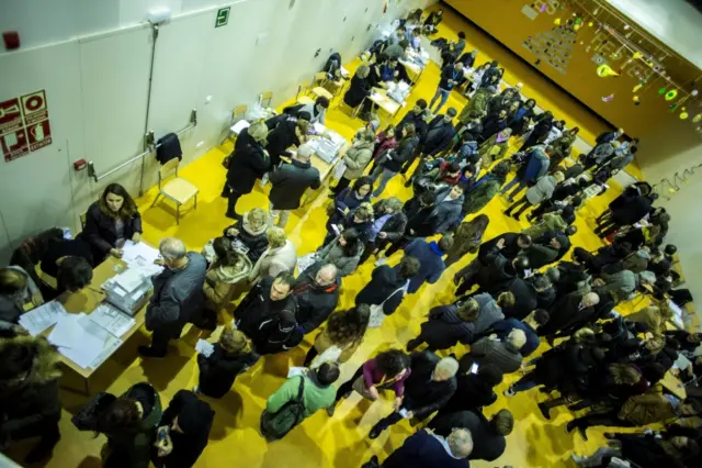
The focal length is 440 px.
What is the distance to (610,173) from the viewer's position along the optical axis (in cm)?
1032

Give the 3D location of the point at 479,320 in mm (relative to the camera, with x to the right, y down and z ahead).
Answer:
(1529, 1021, 5219)

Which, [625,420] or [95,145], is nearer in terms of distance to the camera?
[95,145]

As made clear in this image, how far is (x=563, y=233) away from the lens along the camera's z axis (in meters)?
7.13

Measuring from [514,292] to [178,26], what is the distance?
198 inches

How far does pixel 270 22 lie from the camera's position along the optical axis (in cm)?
644

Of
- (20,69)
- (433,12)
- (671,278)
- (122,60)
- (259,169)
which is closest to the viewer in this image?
(20,69)

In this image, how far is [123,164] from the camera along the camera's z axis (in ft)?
16.9

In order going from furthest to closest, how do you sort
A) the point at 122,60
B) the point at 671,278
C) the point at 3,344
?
1. the point at 671,278
2. the point at 122,60
3. the point at 3,344

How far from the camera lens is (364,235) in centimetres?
572

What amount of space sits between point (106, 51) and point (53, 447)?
3.50 metres

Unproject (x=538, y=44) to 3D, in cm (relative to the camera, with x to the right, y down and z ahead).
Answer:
(697, -705, 1639)

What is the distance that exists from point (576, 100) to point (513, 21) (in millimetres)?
3768

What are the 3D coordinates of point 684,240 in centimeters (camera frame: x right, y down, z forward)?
(847, 15, 1116)

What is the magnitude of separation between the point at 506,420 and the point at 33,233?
4.84 m

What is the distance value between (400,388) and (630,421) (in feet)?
11.8

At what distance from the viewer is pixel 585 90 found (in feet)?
52.3

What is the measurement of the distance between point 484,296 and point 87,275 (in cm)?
417

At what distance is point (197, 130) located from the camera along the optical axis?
645 cm

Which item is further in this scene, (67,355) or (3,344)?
(67,355)

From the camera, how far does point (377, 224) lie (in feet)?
19.6

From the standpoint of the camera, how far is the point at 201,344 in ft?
12.9

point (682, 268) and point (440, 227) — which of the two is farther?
point (682, 268)
